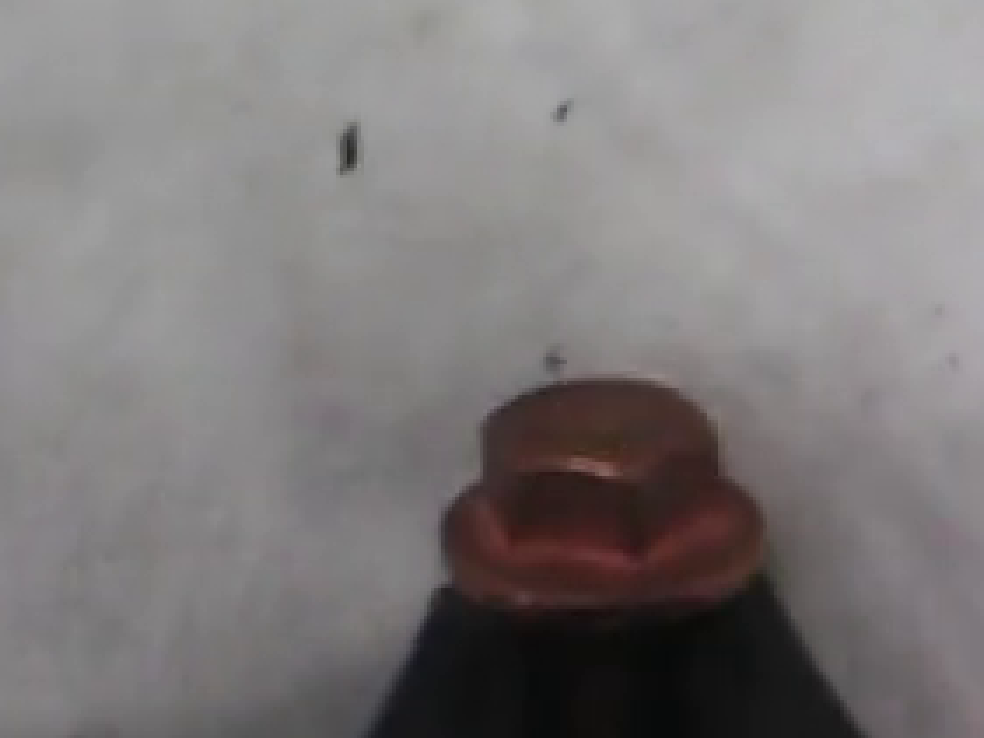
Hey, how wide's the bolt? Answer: 1.8 cm
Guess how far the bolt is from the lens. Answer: 10.0 cm
